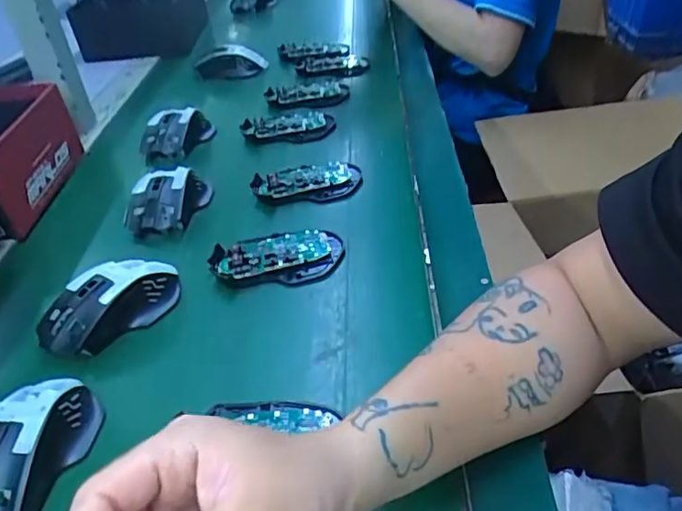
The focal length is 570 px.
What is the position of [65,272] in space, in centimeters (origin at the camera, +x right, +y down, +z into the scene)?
(-33.4, 2.1, 71.5)

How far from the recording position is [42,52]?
0.682 metres

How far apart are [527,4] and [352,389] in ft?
2.186

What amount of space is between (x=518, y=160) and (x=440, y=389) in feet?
2.448

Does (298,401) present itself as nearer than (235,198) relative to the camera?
Yes

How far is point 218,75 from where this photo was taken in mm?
908

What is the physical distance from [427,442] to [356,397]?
0.116 meters

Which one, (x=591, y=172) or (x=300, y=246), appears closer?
(x=300, y=246)

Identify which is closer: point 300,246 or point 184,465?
point 184,465

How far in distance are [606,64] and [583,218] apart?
60.9 cm

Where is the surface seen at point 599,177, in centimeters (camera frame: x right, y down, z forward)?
(49.2, -14.9, 105.7)

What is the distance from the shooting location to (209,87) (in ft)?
2.942

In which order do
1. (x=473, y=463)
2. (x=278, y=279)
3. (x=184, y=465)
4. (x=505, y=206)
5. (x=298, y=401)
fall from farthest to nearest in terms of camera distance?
1. (x=505, y=206)
2. (x=278, y=279)
3. (x=298, y=401)
4. (x=473, y=463)
5. (x=184, y=465)

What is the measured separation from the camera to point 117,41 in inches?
42.95

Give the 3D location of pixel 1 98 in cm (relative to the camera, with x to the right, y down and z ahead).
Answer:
(-38.2, -17.7, 66.8)

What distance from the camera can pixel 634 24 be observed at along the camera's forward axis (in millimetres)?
2096

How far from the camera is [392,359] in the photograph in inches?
16.60

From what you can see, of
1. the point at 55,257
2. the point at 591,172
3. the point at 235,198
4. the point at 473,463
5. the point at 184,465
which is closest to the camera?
the point at 184,465

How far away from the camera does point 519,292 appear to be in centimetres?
35.5

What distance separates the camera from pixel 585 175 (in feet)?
3.438

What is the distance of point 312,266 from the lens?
50.7cm

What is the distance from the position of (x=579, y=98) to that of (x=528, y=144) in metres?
0.400

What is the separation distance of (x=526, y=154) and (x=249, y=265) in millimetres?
637
